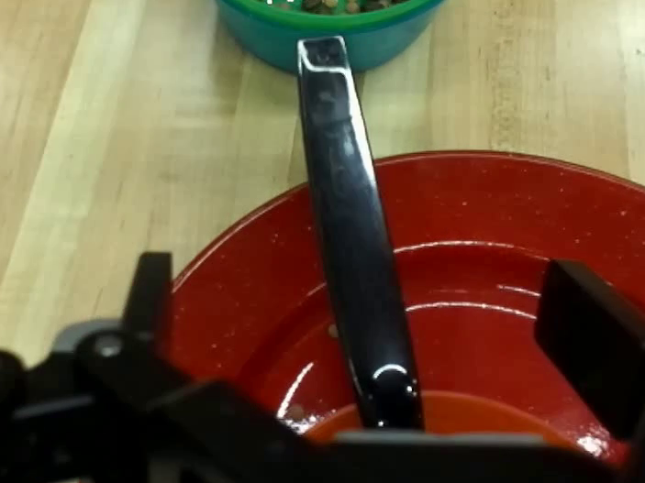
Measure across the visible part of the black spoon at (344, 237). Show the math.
True span ≈ 1.9 cm
Edges: (319, 242), (388, 229)
Apparent span = √((388 - 319)² + (242 - 229)²) = 70 px
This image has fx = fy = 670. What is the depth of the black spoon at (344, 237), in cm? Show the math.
Depth = focal length · true span / apparent span = 670 · 1.9 / 70 = 18.2 cm
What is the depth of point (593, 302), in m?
0.137
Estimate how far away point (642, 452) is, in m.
0.084
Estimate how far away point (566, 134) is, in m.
0.275
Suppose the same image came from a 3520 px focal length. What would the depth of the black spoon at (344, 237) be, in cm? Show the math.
Depth = focal length · true span / apparent span = 3520 · 1.9 / 70 = 95.5 cm
